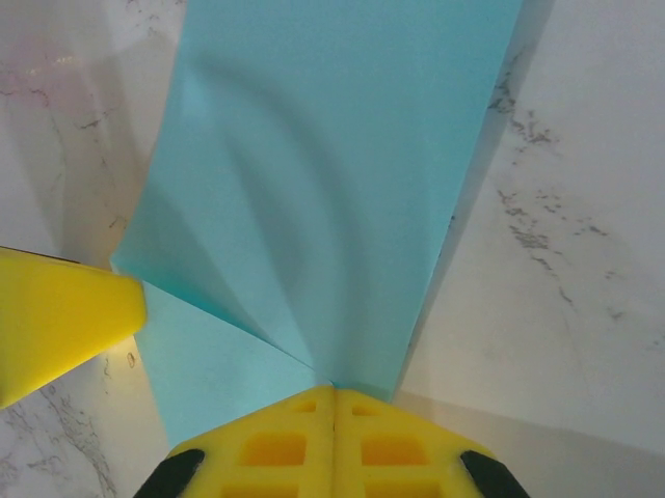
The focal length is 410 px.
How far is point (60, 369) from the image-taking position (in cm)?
9.8

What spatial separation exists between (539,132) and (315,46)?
0.06 metres

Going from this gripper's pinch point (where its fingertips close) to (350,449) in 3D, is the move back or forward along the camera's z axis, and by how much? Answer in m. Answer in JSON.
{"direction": "back", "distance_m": 0.028}

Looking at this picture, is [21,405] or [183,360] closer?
[183,360]

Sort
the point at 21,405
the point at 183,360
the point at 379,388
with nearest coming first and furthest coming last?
the point at 379,388 < the point at 183,360 < the point at 21,405

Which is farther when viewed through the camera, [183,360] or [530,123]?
[183,360]

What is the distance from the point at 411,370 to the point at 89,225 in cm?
12.9

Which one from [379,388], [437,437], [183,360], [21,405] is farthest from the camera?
[21,405]

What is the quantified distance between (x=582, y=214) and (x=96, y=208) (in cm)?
15.2

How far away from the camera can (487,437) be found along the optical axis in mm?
79

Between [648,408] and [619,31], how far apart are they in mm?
63

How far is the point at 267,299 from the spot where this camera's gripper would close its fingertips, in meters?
0.03

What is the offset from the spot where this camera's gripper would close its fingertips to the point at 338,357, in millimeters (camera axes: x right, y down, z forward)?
(1, -11, 3)

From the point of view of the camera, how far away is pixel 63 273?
10.1 cm

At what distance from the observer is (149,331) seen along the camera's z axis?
13.2 cm

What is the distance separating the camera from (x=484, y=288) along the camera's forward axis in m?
0.08

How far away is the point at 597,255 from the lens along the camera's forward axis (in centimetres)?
7.0

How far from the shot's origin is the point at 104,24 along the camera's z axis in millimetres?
146

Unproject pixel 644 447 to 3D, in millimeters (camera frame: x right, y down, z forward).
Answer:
(51, 32, 67)

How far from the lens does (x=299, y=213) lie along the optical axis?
10.2 centimetres

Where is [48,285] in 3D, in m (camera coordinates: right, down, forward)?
(-0.068, 0.008, 0.097)

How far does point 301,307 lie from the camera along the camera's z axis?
102mm

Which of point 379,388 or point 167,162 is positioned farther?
point 167,162

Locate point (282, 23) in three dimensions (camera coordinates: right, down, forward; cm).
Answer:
(-1.3, -5.9, 10.5)

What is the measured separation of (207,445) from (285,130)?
0.07 metres

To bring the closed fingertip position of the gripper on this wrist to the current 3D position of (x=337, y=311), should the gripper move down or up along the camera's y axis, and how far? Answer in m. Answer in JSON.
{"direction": "up", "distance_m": 0.022}

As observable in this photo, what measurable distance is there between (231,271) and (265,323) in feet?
0.06
